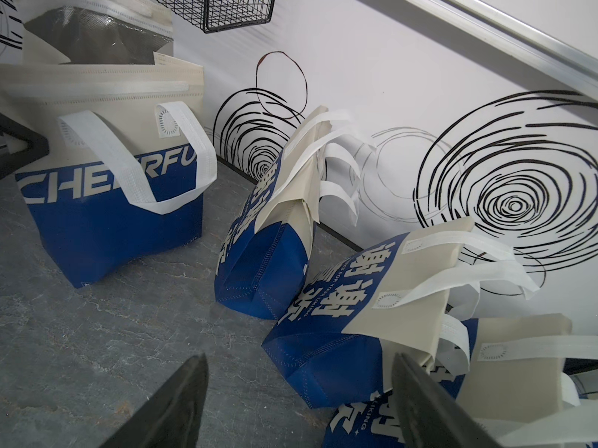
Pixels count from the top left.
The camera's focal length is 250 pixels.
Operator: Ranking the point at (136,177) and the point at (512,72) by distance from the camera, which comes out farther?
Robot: Comparing how far the point at (136,177) and the point at (512,72) are from the camera, the farther is the point at (512,72).
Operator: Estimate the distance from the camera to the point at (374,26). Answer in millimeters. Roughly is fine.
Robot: Seen from the camera, the point at (374,26) lies at a depth of 386 millimetres.
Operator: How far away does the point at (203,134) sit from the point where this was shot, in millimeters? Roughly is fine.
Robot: The distance from the camera to the point at (203,134) is 310 millimetres.
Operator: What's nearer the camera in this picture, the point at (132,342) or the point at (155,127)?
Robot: Of the point at (132,342) and the point at (155,127), nearest the camera position is the point at (155,127).
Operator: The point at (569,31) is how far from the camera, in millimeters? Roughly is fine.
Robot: From where the picture was taken, the point at (569,31) is about 296 millimetres away.
